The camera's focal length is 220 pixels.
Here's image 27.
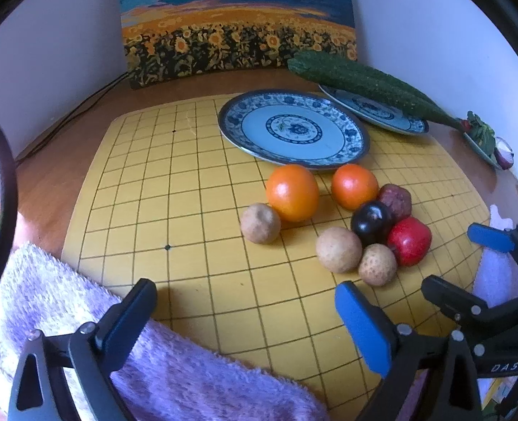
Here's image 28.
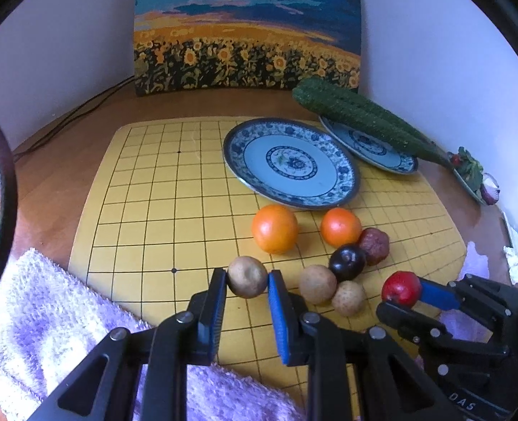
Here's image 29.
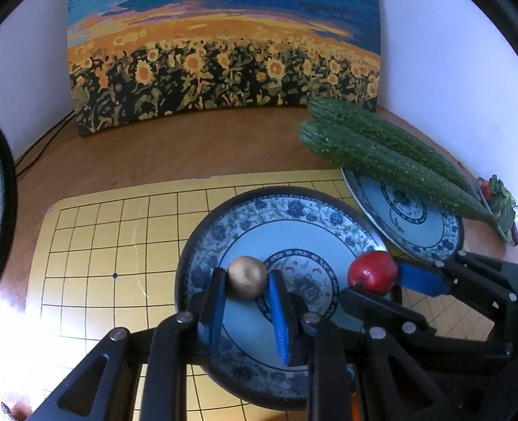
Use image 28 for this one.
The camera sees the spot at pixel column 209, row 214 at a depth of 17.2 centimeters.
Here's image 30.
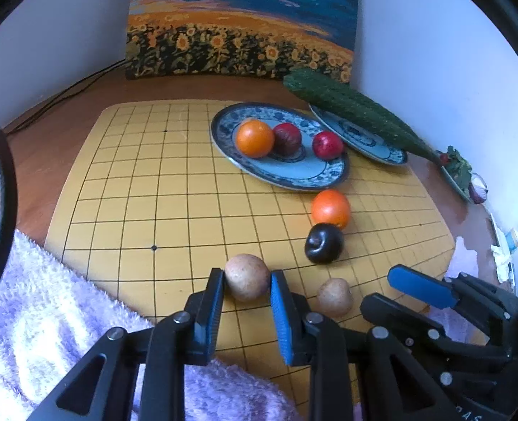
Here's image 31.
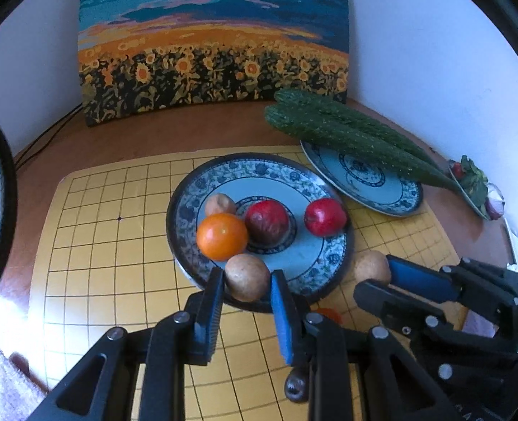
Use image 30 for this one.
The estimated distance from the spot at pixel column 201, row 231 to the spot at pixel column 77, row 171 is 13.2 centimeters.
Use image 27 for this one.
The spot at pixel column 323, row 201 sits 15.2 centimeters from the camera.
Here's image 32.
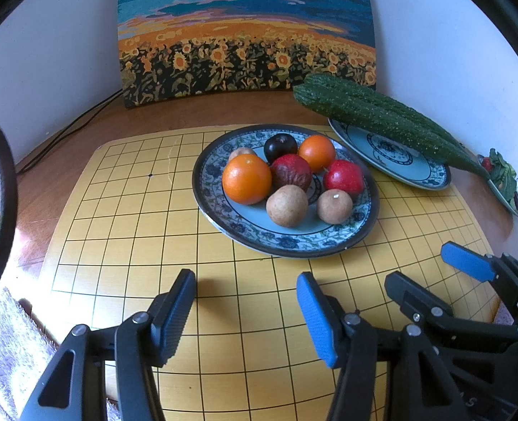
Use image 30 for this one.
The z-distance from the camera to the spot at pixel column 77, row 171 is 14.4 centimeters.
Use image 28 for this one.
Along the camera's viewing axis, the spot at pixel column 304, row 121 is 30.3 centimeters out.
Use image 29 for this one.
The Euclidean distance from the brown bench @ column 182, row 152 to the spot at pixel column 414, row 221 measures 23.9 centimeters.
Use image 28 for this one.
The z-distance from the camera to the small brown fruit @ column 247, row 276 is 10.7 centimeters.
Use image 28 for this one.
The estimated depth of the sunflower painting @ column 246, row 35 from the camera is 30.9 centimeters.
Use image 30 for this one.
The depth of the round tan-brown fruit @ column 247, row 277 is 10.6 centimeters.
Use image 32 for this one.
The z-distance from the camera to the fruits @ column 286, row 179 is 14.3 centimeters.
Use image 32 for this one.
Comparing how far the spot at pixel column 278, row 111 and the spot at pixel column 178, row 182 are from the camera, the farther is the spot at pixel column 278, row 111.
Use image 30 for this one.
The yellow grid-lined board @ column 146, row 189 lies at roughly 15.1 centimeters from the camera.
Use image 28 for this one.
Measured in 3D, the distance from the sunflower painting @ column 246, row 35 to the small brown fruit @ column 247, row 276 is 41.0 centimeters.
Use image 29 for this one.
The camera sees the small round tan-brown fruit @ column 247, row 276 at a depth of 10.8 centimeters.
